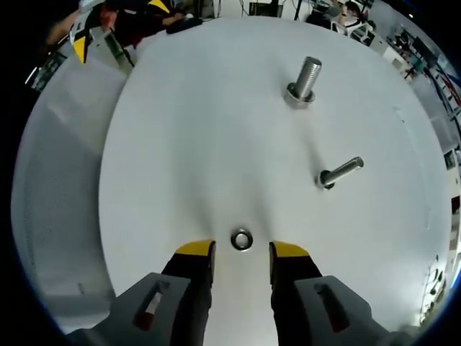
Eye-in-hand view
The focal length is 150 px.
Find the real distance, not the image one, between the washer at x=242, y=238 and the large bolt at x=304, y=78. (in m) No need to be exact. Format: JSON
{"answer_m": 0.17}

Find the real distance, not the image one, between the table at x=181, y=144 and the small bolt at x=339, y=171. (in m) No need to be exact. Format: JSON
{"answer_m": 0.16}

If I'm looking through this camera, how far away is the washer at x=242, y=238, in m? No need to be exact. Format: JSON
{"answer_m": 0.13}

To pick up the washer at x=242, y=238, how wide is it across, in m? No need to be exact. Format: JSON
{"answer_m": 0.02}

